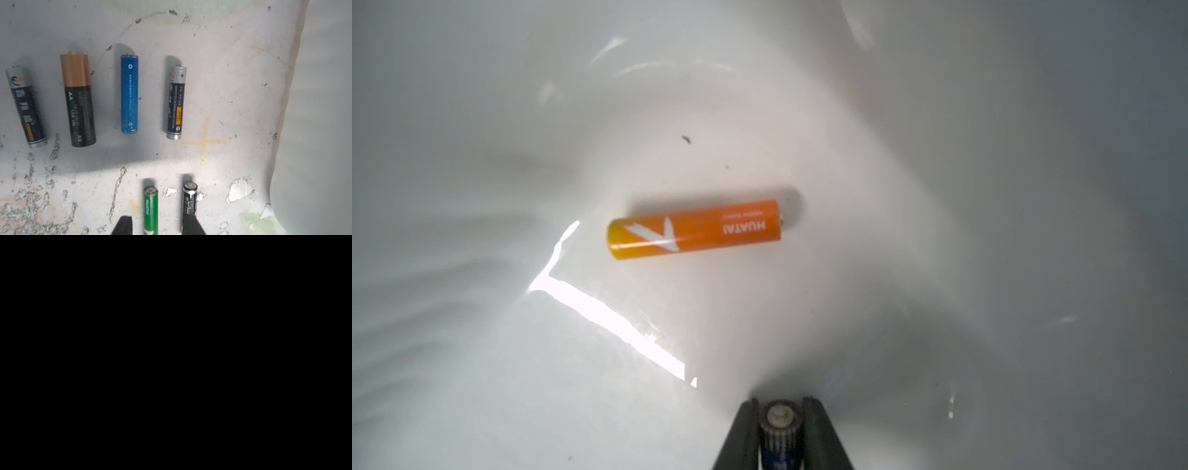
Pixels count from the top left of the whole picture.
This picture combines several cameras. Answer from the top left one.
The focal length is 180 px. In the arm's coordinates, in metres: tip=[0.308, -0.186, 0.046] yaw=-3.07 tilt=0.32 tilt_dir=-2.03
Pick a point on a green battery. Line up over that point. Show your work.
Green battery: at (151, 217)
Where the gripper would land: (150, 177)
Offset right in the image ≈ -0.002 m
Offset up in the image ≈ -0.024 m
Image right, in the arm's axes = (cos(yaw), sin(yaw)) = (cos(-3.07), sin(-3.07)) = (-0.997, -0.072)
Image up, in the arm's axes = (-sin(yaw), cos(yaw)) = (0.072, -0.997)
Move = offset right × image right + offset up × image up = -0.002 × (-0.997, -0.072) + (-0.024) × (0.072, -0.997) = (0.000, 0.024) m
Target = tip + move = (0.308, -0.186) + (0.000, 0.024) = (0.308, -0.162) m
Distance to move = √(0.000² + 0.024²) = 0.024 m
Lined up to begin with (within 0.02 m)? 0.024 ≥ 0.02, so no
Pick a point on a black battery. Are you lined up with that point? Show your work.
Black battery: at (189, 197)
Where the gripper would land: (150, 177)
Offset right in the image ≈ 0.025 m
Offset up in the image ≈ -0.012 m
Image right, in the arm's axes = (cos(yaw), sin(yaw)) = (cos(-3.07), sin(-3.07)) = (-0.997, -0.072)
Image up, in the arm's axes = (-sin(yaw), cos(yaw)) = (0.072, -0.997)
Move = offset right × image right + offset up × image up = 0.025 × (-0.997, -0.072) + (-0.012) × (0.072, -0.997) = (-0.026, 0.010) m
Target = tip + move = (0.308, -0.186) + (-0.026, 0.010) = (0.282, -0.176) m
Distance to move = √((-0.026)² + 0.010²) = 0.028 m
Lined up (within 0.02 m)? 0.028 ≥ 0.02, so no
